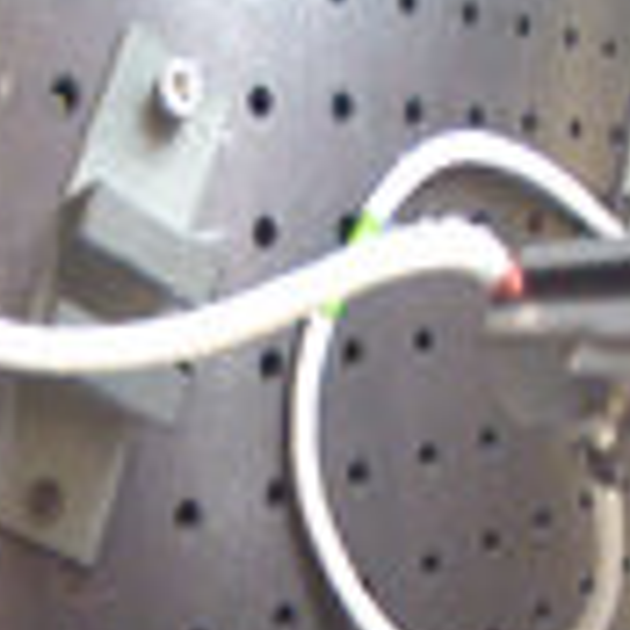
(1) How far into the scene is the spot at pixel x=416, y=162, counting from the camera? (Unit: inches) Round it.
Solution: 8 inches
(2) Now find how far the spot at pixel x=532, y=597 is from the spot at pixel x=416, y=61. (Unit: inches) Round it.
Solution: 5 inches
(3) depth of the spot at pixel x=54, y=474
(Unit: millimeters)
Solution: 153 millimeters
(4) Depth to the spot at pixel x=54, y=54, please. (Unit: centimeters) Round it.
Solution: 16 centimeters
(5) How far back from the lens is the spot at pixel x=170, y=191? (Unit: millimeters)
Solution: 167 millimeters
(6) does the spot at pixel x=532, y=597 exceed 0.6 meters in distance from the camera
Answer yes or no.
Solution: no
